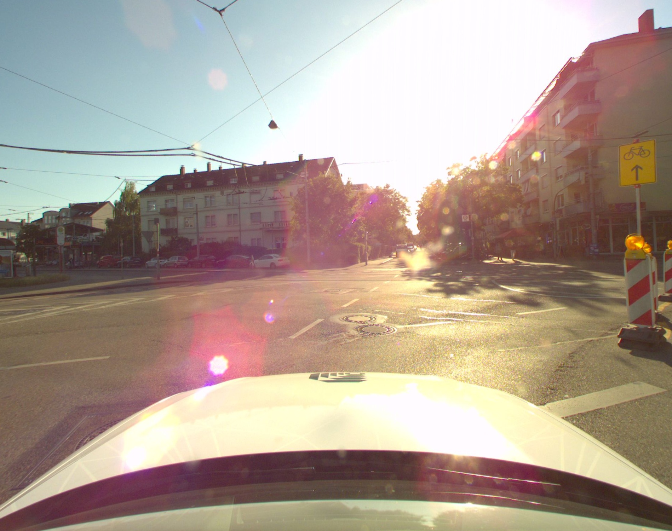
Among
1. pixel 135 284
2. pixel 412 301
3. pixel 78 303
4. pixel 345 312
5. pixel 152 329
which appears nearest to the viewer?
pixel 152 329

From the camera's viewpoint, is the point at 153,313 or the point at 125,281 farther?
the point at 125,281

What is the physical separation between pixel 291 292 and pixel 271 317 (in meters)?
4.50

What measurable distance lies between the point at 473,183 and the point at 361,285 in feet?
95.6

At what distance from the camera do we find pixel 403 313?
7547 mm

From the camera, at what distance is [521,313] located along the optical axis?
7530mm

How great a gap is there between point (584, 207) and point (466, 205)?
9.26 meters

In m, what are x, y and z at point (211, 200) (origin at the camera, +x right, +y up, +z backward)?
(-22.12, 11.36, -59.77)

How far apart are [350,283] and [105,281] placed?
53.0 ft

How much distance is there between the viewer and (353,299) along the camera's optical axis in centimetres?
980

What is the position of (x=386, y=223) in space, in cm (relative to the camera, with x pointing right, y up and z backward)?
(1098, 915, -7439)

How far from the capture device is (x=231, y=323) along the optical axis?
6934 mm

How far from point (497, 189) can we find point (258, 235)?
125 feet

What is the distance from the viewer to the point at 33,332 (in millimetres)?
6495

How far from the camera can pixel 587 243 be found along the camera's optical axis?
95.0 ft

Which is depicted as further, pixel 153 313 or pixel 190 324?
pixel 153 313

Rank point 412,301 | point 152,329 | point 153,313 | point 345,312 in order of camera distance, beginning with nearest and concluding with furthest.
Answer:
point 152,329 < point 345,312 < point 153,313 < point 412,301

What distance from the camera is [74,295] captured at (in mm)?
14473

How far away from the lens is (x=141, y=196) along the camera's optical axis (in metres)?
62.7

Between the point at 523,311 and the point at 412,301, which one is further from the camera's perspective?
the point at 412,301

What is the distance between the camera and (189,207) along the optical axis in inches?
2394

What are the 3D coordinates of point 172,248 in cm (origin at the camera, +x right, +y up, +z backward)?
(-2575, 273, -5352)

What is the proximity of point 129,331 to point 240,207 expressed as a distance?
5446 cm
